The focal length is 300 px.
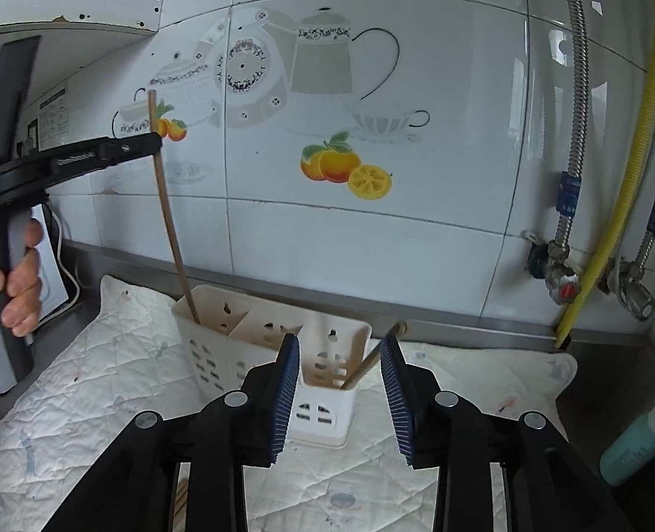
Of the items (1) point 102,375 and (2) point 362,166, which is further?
(1) point 102,375

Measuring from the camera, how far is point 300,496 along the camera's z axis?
23.8 centimetres

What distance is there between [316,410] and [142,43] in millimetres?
527

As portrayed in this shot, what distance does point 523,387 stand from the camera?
1.053 ft

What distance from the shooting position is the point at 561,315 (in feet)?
0.99

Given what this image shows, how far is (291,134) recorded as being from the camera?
12.00 inches

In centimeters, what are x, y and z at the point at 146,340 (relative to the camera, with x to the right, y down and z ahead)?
(-29.6, 12.0, 42.0)

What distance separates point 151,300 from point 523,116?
0.56 metres

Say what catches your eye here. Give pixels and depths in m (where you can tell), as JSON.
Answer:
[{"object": "caddy", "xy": [220, 351], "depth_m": 0.266}, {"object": "white quilted mat", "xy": [92, 376], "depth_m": 0.333}, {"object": "yellow hose", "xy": [634, 154]}, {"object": "teal soap bottle", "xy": [638, 440]}]

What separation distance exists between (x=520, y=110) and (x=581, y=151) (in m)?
0.07

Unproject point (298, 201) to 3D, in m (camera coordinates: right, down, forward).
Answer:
(-0.033, -0.073, 0.338)

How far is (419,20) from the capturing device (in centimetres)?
21.6

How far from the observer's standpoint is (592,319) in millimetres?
284

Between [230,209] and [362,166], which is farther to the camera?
[230,209]

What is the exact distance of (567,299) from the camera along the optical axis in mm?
223

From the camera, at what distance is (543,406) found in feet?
1.02

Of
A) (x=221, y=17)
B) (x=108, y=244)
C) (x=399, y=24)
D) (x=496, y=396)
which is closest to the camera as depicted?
(x=399, y=24)

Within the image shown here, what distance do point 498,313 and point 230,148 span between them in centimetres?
38.3
